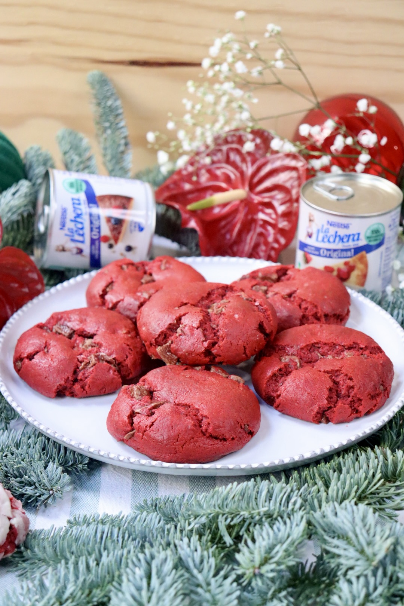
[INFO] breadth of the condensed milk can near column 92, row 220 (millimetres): 82
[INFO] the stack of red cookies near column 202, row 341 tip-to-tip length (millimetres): 206
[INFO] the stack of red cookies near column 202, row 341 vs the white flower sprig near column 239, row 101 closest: stack of red cookies
